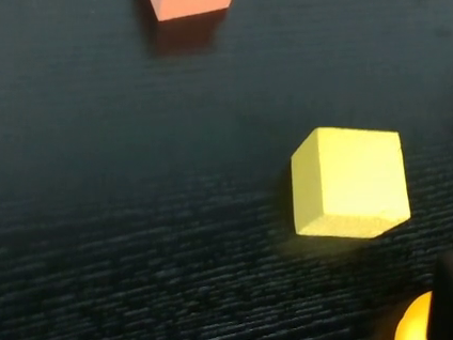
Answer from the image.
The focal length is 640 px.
Q1. is the yellow cube located at (350, 182) thinner than 10 cm across
(Y/N)
A1. Y.

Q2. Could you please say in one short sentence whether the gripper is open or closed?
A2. I'm afraid it isn't possible to tell from this photo, as the gripper's jaws can't be clearly seen.

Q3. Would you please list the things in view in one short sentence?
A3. There is a cube, part of an orange-pink block at the top edge, and part of a rounded orange-yellow object at the lower right, on a dark surface.

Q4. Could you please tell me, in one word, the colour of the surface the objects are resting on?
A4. Black

